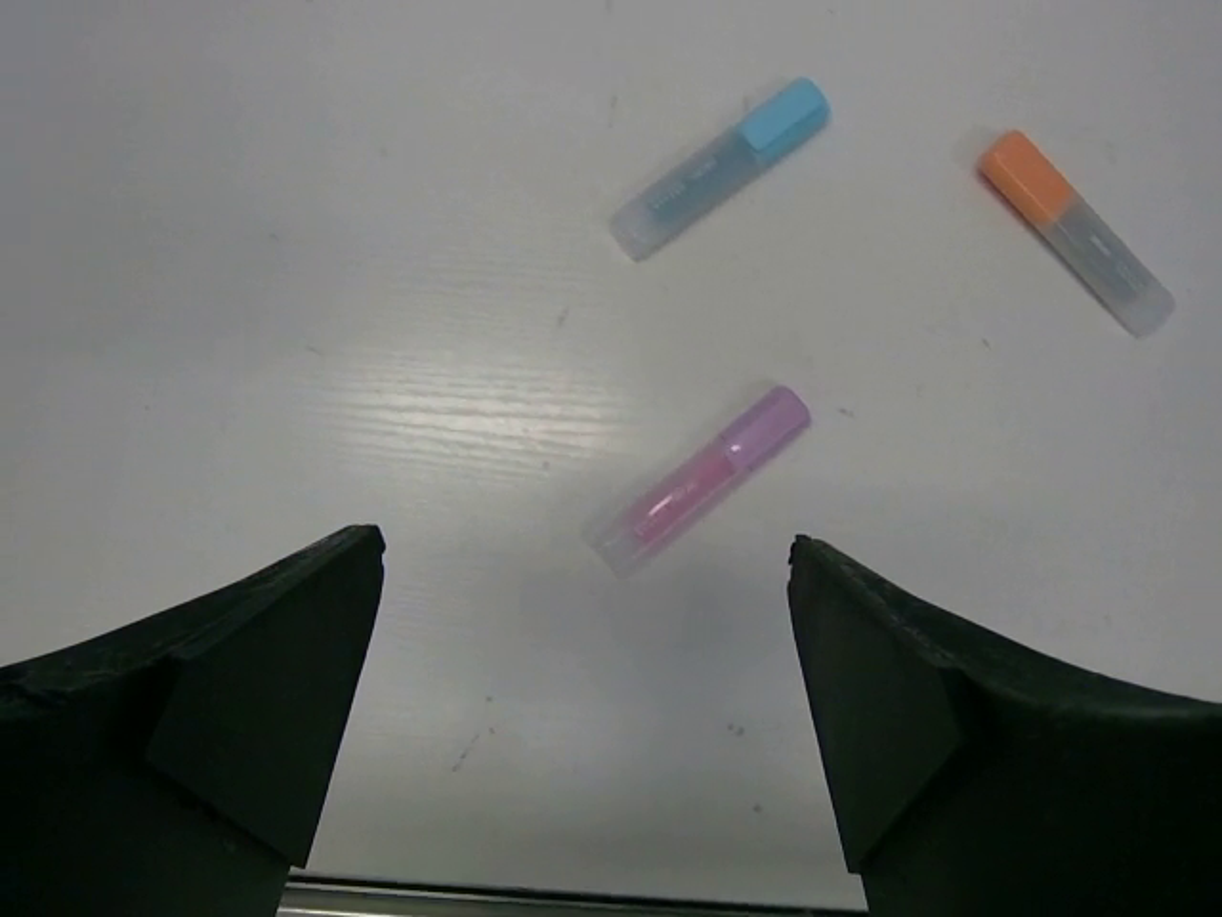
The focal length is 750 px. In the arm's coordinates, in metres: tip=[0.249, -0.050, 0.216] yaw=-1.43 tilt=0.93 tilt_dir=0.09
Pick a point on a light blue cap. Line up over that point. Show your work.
Light blue cap: at (778, 125)
Where the gripper would land: (571, 521)
Offset right in the picture ~ 0.094 m
Offset up in the picture ~ 0.183 m
Picture right, in the arm's axes = (cos(yaw), sin(yaw)) = (cos(-1.43), sin(-1.43)) = (0.140, -0.990)
Picture up, in the arm's axes = (-sin(yaw), cos(yaw)) = (0.990, 0.140)
Move = offset right * picture right + offset up * picture up = 0.094 * (0.140, -0.990) + 0.183 * (0.990, 0.140) = (0.194, -0.067) m
Target = tip + move = (0.249, -0.050) + (0.194, -0.067) = (0.443, -0.117) m
Distance to move = sqrt(0.194**2 + (-0.067)**2) = 0.205 m
Lined up before the move (within 0.02 m)? 0.205 >= 0.02, so no
